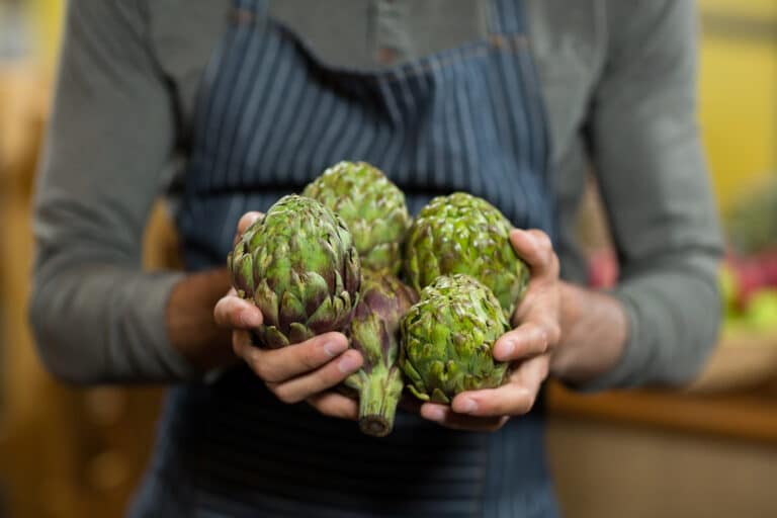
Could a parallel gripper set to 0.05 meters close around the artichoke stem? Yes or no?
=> yes
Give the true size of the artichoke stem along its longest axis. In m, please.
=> 0.043 meters
